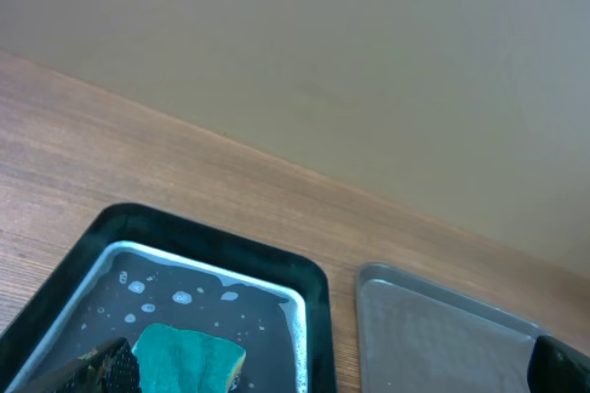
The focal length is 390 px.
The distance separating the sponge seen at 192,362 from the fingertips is 7 in.
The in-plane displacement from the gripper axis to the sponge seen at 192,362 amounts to 3 in left and 4 in down.
